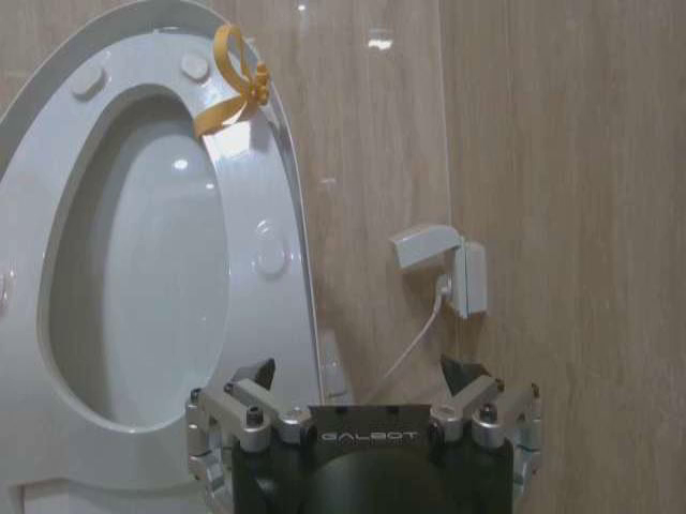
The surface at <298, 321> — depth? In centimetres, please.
It's 35.8 centimetres away.
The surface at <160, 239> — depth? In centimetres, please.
It's 42.6 centimetres away.
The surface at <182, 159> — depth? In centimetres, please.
It's 43.5 centimetres away.
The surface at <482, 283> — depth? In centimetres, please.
It's 60.5 centimetres away.
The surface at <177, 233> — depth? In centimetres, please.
It's 42.7 centimetres away.
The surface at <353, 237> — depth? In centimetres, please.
It's 72.2 centimetres away.
